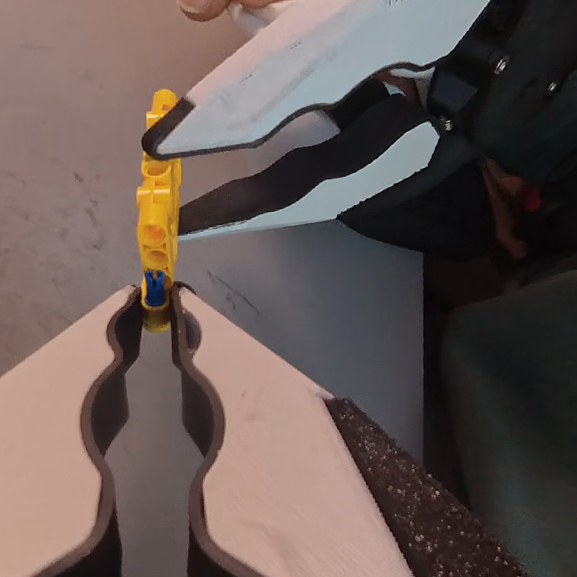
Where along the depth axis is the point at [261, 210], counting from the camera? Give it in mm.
167 millimetres
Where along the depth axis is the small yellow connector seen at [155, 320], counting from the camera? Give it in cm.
14.3 centimetres
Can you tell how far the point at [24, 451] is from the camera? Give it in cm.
7.6 centimetres
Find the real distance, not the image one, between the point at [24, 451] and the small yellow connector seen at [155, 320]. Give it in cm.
6.9 centimetres
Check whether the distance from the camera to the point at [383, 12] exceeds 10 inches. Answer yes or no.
no
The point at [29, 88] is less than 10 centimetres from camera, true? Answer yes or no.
no
